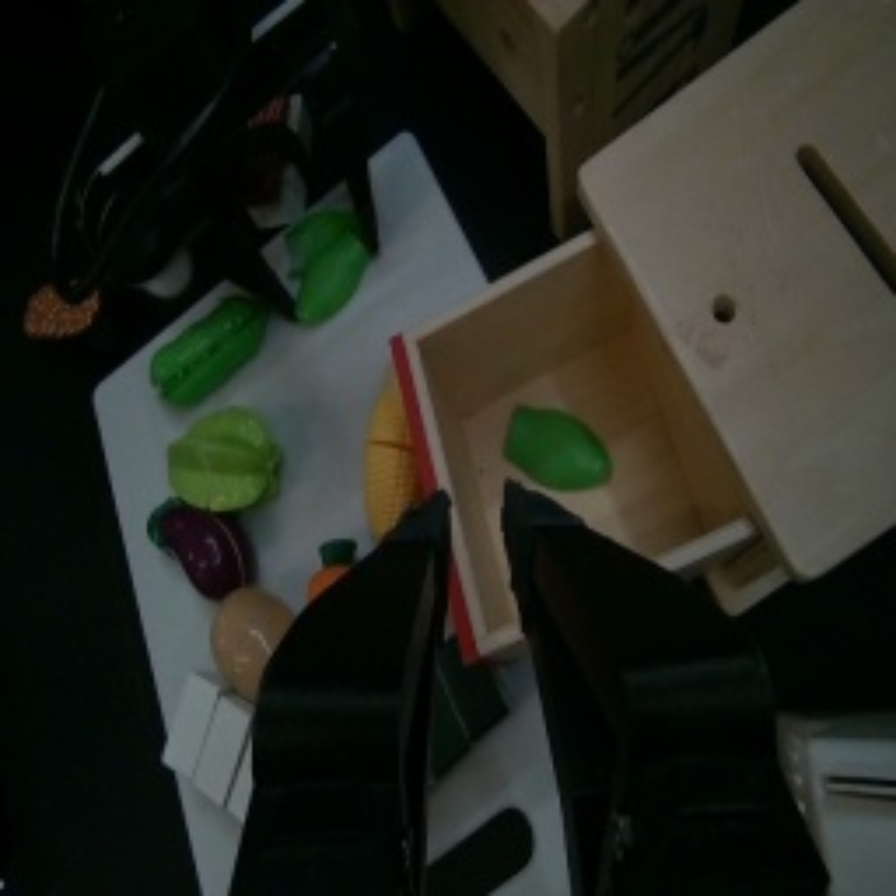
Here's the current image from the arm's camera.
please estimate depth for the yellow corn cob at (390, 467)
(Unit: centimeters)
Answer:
about 29.0cm
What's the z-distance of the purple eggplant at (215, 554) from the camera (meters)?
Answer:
about 0.307m
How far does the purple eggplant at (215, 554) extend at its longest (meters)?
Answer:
about 0.063m
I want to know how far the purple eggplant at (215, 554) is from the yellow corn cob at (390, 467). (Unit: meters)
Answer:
about 0.108m
